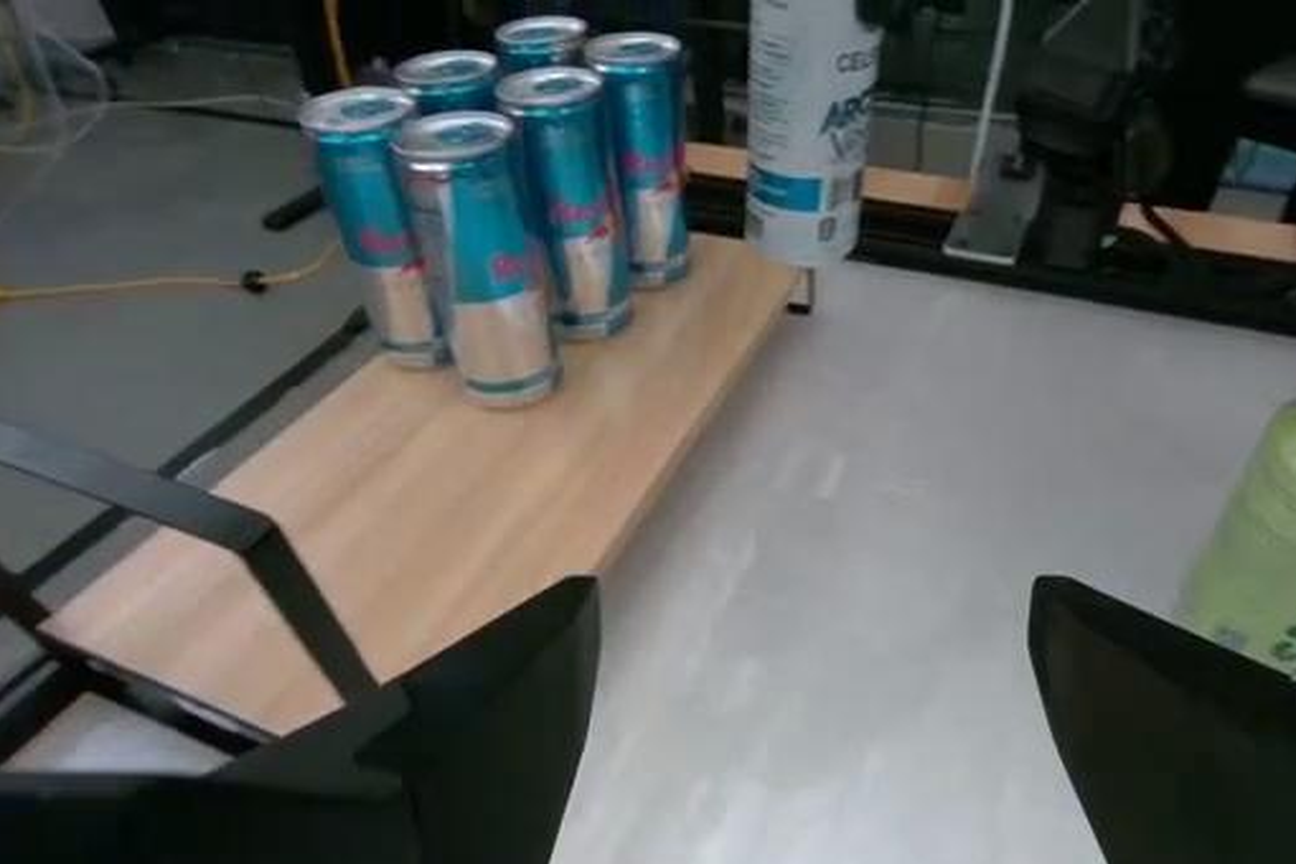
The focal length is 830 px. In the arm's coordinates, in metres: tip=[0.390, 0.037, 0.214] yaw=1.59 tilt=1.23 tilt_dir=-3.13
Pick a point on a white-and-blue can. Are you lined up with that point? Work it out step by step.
White-and-blue can: pixel (804, 128)
Where the gripper would land if lowered straight down: below the picture
Offset right in the picture ≈ 0.021 m
Offset up in the picture ≈ 0.304 m
Picture right, in the arm's axes = (cos(yaw), sin(yaw)) = (cos(1.59), sin(1.59)) = (-0.019, 1.000)
Picture up, in the arm's axes = (-sin(yaw), cos(yaw)) = (-1.000, -0.019)
Move = offset right × picture right + offset up × picture up = 0.021 × (-0.019, 1.000) + 0.304 × (-1.000, -0.019) = (-0.304, 0.015) m
Target = tip + move = (0.390, 0.037) + (-0.304, 0.015) = (0.086, 0.052) m
Distance to move = √((-0.304)² + 0.015²) = 0.304 m
Lined up (within 0.02 m)? 0.304 ≥ 0.02, so no
